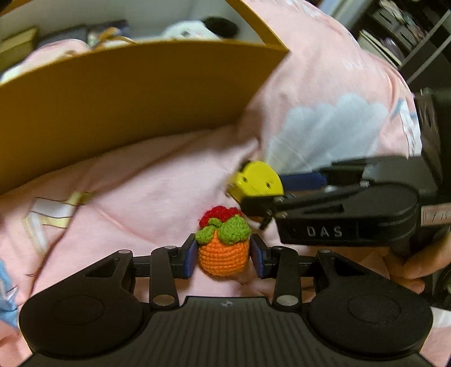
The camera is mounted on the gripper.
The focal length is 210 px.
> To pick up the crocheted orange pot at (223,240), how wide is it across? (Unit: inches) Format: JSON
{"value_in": 1.3}
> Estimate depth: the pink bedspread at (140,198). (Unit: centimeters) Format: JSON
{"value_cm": 15.3}
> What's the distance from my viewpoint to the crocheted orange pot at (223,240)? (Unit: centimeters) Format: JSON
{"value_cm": 12.9}
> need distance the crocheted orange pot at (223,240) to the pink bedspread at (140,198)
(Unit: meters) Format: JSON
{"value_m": 0.073}
